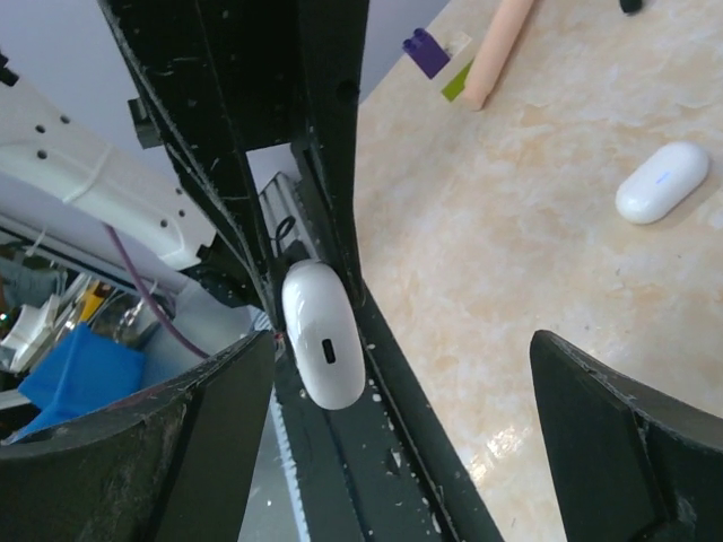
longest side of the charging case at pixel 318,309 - 5.3 cm.
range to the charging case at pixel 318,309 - 16.1 cm.
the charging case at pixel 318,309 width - 2.2 cm.
